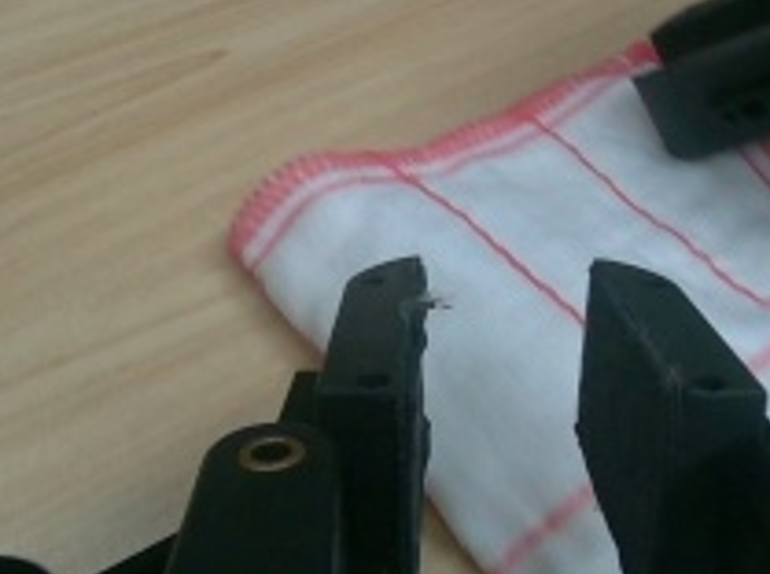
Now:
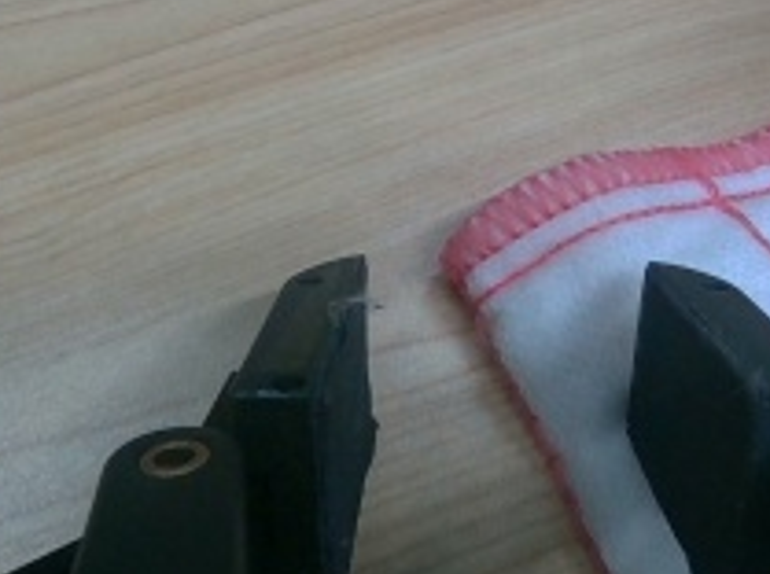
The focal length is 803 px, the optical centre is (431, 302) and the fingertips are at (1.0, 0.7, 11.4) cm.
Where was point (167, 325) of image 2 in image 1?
[51, 316]
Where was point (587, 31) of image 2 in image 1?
[329, 86]
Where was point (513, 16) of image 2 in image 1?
[276, 85]
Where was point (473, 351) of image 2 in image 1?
[256, 299]
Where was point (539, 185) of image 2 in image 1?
[269, 183]
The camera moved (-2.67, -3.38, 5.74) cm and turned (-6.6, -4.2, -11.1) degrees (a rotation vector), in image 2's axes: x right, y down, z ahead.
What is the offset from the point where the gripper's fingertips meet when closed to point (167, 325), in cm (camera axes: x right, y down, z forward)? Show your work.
Match in image 1: (51, 316)
Lens distortion: small
Corrected for the turn = (51, 316) rotated by (6.6, 4.2, 11.1) degrees = (130, 158)
Disparity in y = 158 - 325 = -167 px
Pixels from centre = 158 - 302 = -144 px
Depth = (focal length × move down - pixels from centre × move ahead) / disparity = (803 × (-3.38) - (-144) × 5.74) / (-167) = (-2714.14 - (-826.56)) / (-167) = -1887.58 / (-167) = 11.3 cm
Right of the camera = (x - centre x) × depth / focal length = (167 - 431) × 11.3 / 803 = -3.7 cm
Down from the camera = (y - centre y) × depth / focal length = (325 - 302) × 11.3 / 803 = 0.3 cm
From the fingertips = (right, down, depth) - fingertips = (-3.7, 0.3, 11.3) - (1.0, 0.7, 11.4) = (-4.7, -0.4, -0.1) cm
Between the fingers? maybe
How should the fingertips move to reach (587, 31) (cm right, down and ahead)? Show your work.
Match in image 1: (329, 86)
Lens distortion: small
Corrected for the turn = (329, 86) rotated by (6.6, 4.2, 11.1) degrees = (439, -26)
Disparity in x = 439 - 587 = -148 px
Pixels from centre = 439 - 431 = 8 px
Depth = (focal length × move right - pixels from centre × move ahead) / disparity = (803 × (-2.67) - 8 × 5.74) / (-148) = (-2144.01 - 45.92) / (-148) = -2189.93 / (-148) = 14.8 cm
Right of the camera = (x - centre x) × depth / focal length = (587 - 431) × 14.8 / 803 = 2.9 cm
Down from the camera = (y - centre y) × depth / focal length = (31 - 302) × 14.8 / 803 = -5.0 cm
From the fingertips = (right, down, depth) - fingertips = (2.9, -5.0, 14.8) - (1.0, 0.7, 11.4) = (1.9, -5.7, 3.4) cm
Between the fingers? no
